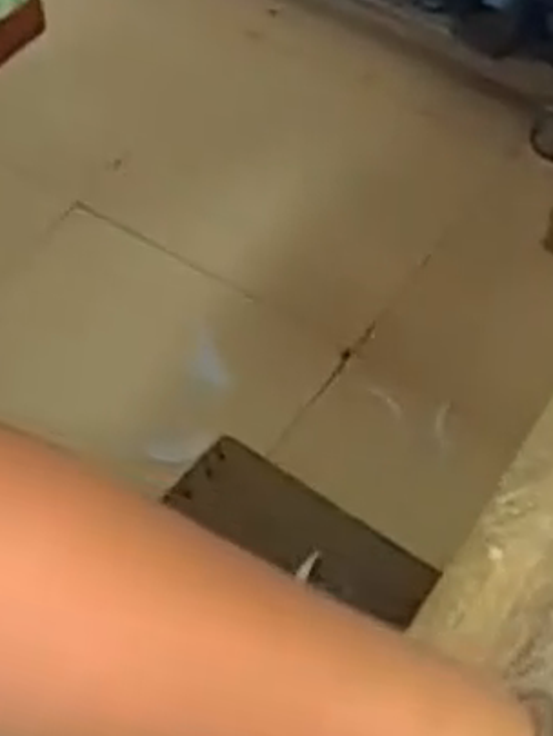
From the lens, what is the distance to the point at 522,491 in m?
0.53

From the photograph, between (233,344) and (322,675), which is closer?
(322,675)

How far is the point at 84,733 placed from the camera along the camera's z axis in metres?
0.40

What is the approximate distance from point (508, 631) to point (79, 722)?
0.19 m

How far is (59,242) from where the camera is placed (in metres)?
1.89

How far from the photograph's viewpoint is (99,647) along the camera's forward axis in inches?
15.24

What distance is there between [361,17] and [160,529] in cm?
184.5

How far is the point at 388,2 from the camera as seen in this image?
210.6 cm

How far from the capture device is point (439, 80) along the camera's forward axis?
83.42 inches

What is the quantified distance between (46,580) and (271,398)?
5.072 ft

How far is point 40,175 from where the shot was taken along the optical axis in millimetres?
1847

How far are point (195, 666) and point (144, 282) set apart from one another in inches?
61.76

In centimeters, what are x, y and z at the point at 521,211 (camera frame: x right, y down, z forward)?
(37.4, -23.9, 208.9)

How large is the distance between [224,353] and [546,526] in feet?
4.68

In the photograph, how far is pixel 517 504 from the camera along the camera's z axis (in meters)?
0.53

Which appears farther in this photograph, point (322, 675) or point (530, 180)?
point (530, 180)

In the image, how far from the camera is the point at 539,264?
2.07 m

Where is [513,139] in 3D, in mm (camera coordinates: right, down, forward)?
(364, -353, 2101)

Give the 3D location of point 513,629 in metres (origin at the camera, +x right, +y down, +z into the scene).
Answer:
(0.090, 0.100, 0.510)

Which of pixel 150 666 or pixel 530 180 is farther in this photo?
pixel 530 180

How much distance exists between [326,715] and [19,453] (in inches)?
4.73
